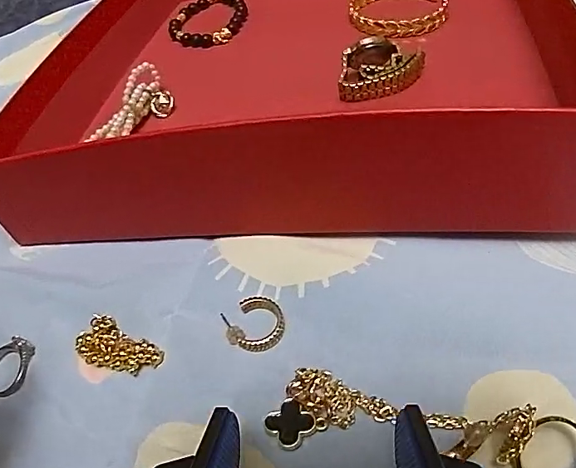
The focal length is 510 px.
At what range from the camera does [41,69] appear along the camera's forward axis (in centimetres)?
22.6

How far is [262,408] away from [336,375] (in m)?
0.023

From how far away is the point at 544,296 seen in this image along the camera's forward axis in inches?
5.64

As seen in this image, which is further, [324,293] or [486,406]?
[324,293]

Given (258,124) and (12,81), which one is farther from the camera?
(12,81)

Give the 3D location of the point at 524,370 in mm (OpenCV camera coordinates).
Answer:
(67, 38, 130)

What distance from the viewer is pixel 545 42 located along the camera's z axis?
0.204 meters

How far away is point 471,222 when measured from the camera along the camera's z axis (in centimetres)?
15.5

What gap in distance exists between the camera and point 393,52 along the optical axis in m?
0.220

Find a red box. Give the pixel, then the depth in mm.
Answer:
(314, 179), 154 mm

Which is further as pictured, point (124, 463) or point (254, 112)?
point (254, 112)

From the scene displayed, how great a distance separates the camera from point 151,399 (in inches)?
5.84

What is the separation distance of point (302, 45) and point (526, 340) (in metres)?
0.199

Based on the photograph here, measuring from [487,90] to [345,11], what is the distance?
117 mm

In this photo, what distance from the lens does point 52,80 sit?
23.5 cm

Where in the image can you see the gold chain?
(356, 403)

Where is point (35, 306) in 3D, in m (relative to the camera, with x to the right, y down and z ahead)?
(-0.101, 0.027, 0.186)

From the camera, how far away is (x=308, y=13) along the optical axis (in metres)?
0.294

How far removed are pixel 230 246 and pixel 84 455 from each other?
8.7 cm
